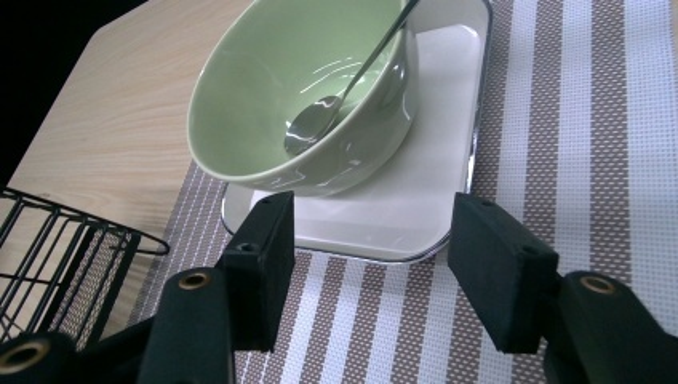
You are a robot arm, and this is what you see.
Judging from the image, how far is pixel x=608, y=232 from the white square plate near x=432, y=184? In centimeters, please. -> My estimate is 7.0 centimeters.
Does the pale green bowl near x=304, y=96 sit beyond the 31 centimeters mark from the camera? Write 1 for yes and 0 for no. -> 0
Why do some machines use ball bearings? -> Ball bearings reduce friction so that rotating parts can turn smoothly.
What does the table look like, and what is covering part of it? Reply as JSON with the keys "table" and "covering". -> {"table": "light wood-look surface", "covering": "striped woven mat"}
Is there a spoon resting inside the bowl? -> Yes, a shiny metal spoon is resting inside the bowl.
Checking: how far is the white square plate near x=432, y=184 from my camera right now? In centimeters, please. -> Around 16.7 centimeters.
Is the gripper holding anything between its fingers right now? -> No, the gripper's fingers are open with nothing held between them.
